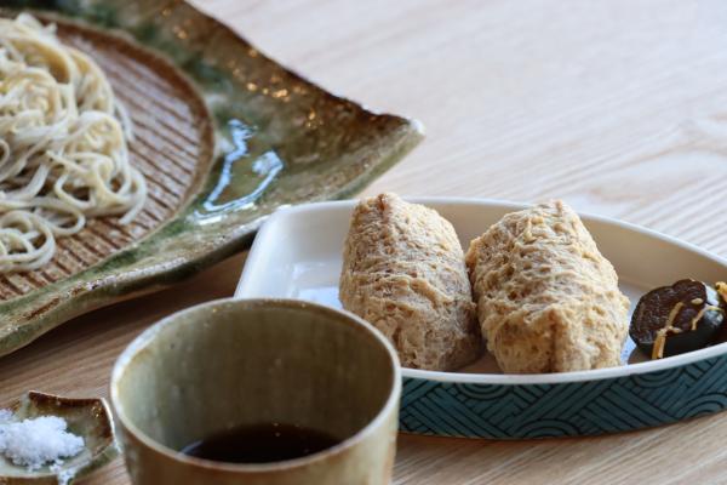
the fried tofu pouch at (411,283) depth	58.1cm
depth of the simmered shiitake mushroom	58.7cm
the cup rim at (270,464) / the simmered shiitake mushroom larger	The cup rim
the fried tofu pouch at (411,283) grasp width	4.3cm
